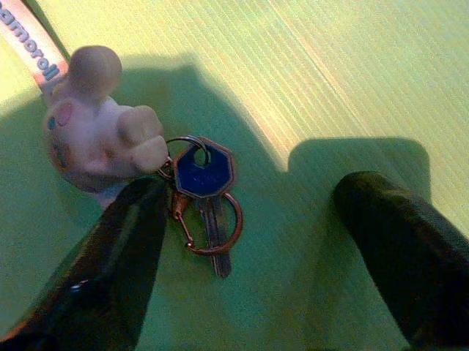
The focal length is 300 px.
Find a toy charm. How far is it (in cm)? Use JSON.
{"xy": [96, 131], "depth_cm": 8.8}
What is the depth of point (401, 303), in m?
0.071
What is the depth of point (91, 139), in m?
0.088
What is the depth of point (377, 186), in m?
0.081
